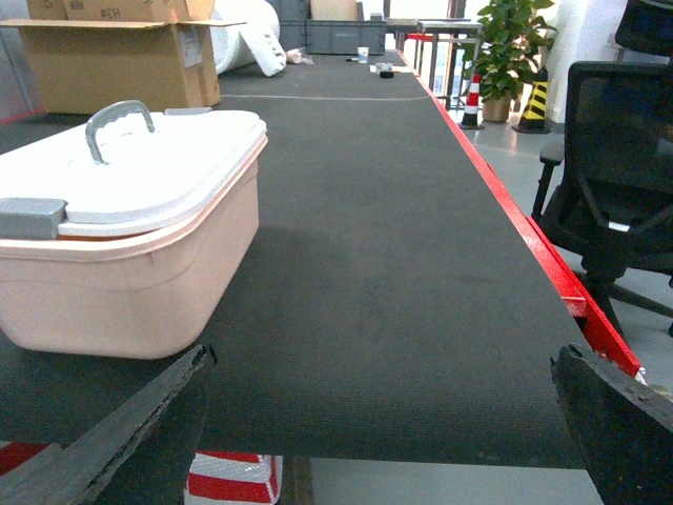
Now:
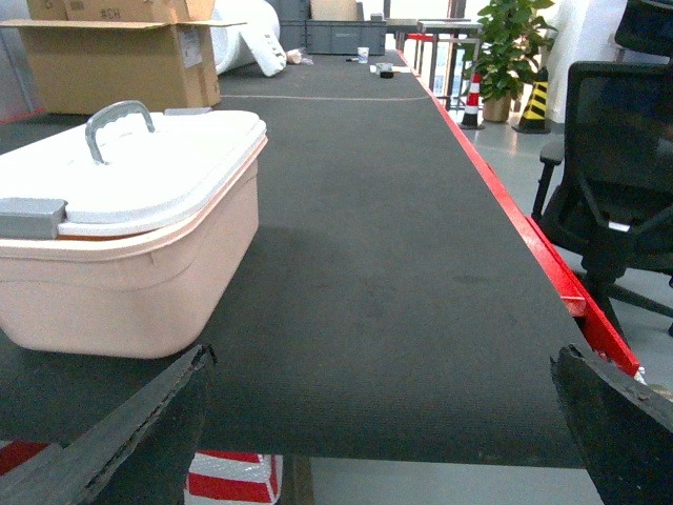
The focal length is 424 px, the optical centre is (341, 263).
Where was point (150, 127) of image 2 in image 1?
[151, 127]
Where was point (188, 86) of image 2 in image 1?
[188, 86]
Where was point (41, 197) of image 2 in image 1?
[41, 197]
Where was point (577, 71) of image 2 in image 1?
[577, 71]
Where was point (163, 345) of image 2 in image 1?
[163, 345]
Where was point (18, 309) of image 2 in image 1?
[18, 310]
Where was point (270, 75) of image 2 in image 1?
[270, 75]
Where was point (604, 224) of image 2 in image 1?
[604, 224]
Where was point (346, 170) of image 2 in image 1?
[346, 170]
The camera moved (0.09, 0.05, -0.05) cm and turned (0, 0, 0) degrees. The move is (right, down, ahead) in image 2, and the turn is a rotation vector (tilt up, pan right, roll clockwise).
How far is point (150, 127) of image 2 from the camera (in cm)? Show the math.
Match in image 1: (151, 127)
Lens distortion: small
With the camera's turn undone = (151, 127) rotated by (0, 0, 0) degrees = (151, 127)
Shift in x = 151 - 150 = 1 px, too small to triangulate
Depth ≈ 48.8 cm
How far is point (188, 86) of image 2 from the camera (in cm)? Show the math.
Match in image 1: (188, 86)
Lens distortion: small
With the camera's turn undone = (188, 86) rotated by (0, 0, 0) degrees = (188, 86)
Shift in x = 188 - 188 = 0 px, too small to triangulate
Depth ≈ 122.6 cm
